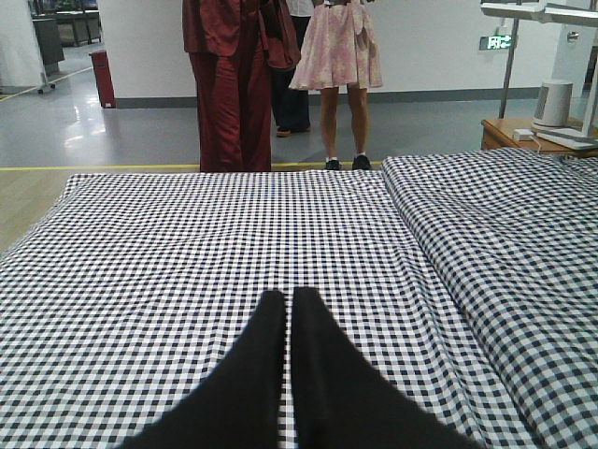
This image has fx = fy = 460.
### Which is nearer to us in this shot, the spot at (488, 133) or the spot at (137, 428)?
The spot at (137, 428).

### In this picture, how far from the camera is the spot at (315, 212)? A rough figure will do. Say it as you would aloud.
One hundred twenty-four centimetres.

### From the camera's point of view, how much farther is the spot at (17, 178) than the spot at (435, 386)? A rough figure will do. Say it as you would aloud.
Two hundred thirty-two centimetres.

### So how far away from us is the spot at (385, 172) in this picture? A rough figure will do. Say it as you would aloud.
One hundred forty-three centimetres.

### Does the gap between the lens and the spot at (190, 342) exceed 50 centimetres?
Yes.

